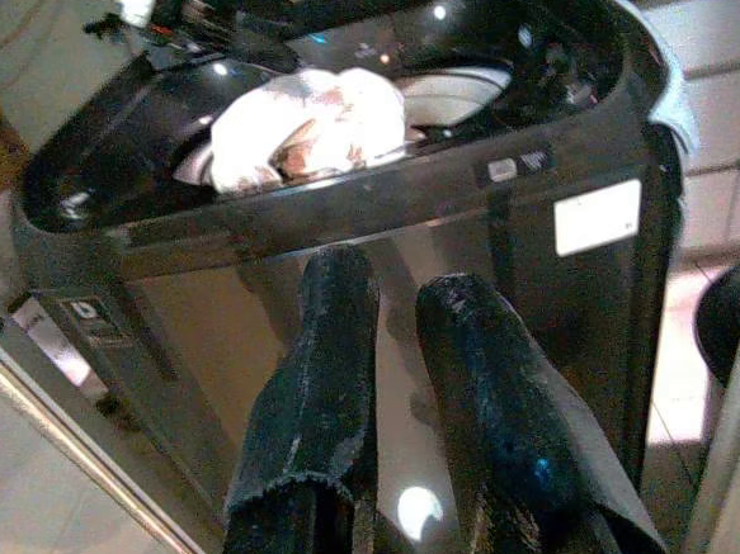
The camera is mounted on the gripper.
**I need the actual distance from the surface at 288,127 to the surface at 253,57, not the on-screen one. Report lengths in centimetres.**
6.7 cm

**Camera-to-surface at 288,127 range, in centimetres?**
44.8 cm

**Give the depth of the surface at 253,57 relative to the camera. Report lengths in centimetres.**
40.1 cm

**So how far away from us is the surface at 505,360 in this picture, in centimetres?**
6.8 cm

